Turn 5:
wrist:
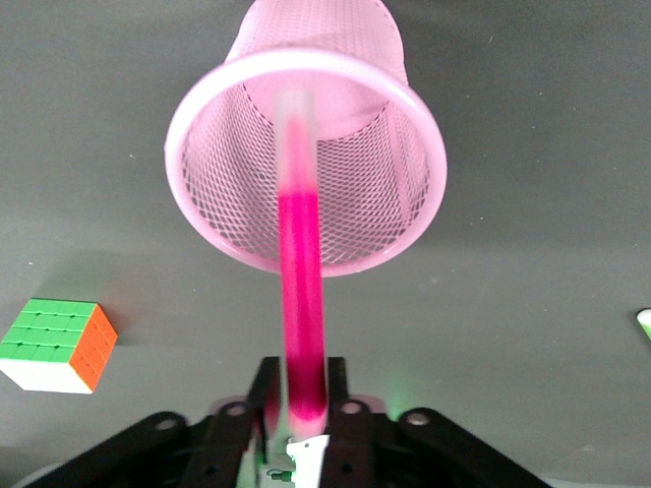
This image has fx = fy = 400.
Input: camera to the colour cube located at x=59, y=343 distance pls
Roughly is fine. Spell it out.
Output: Thirty-two centimetres
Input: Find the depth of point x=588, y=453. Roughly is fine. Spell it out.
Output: Sixty-two centimetres
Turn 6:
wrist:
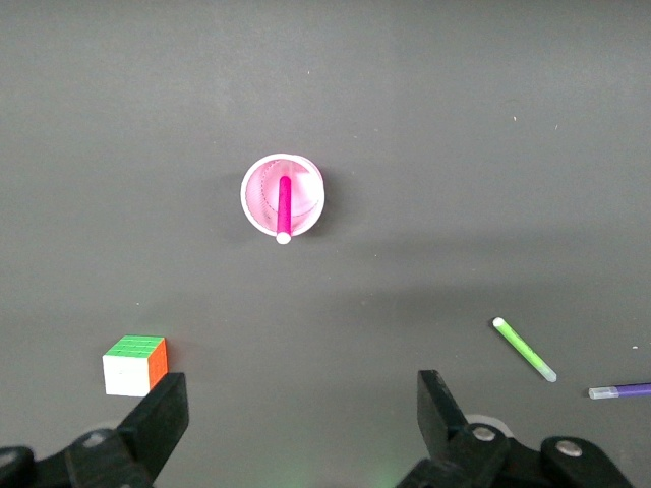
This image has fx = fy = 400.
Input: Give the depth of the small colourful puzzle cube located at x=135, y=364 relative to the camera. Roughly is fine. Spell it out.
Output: Fifty-two centimetres
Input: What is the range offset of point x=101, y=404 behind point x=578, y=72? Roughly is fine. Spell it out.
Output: Thirteen centimetres
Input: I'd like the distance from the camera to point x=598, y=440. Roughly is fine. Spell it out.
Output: Sixty-one centimetres
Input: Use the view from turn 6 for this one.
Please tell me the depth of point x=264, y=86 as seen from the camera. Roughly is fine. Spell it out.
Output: Forty-nine centimetres
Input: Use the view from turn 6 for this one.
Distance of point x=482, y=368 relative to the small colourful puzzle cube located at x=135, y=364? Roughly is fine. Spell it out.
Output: Forty-nine centimetres
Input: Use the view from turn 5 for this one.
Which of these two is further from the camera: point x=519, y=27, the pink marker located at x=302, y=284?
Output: Point x=519, y=27
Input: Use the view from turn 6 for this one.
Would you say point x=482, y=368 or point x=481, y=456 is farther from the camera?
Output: Point x=482, y=368
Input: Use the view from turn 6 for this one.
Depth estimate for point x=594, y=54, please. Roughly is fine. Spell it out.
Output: Forty-seven centimetres
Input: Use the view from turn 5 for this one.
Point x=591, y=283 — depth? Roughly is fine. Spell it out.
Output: Thirty-one centimetres
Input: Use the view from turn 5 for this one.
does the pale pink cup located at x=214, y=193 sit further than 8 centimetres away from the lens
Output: Yes
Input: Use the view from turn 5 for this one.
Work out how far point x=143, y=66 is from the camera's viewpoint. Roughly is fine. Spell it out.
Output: Nineteen centimetres
